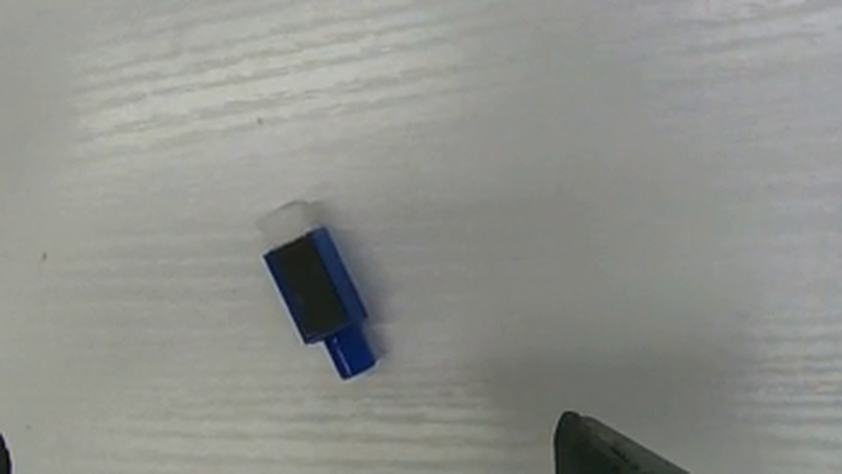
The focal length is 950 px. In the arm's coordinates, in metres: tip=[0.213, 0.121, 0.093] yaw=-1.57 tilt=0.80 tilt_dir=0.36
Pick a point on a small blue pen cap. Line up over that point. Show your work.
Small blue pen cap: pixel (313, 280)
Spot straight below the gripper: (395, 365)
Error right in the image: about -0.015 m
Error up in the image: about 0.020 m
Image right, in the arm's axes = (cos(yaw), sin(yaw)) = (cos(-1.57), sin(-1.57)) = (0.001, -1.000)
Image up, in the arm's axes = (-sin(yaw), cos(yaw)) = (1.000, 0.001)
Move = error right * image right + error up * image up = -0.015 * (0.001, -1.000) + 0.020 * (1.000, 0.001) = (0.020, 0.015) m
New position = tip + move = (0.213, 0.121) + (0.020, 0.015) = (0.233, 0.136) m
Length of the move = sqrt(0.020^2 + 0.015^2) = 0.025 m
Lined up before moving (within 0.02 m)? 0.025 >= 0.02, so no
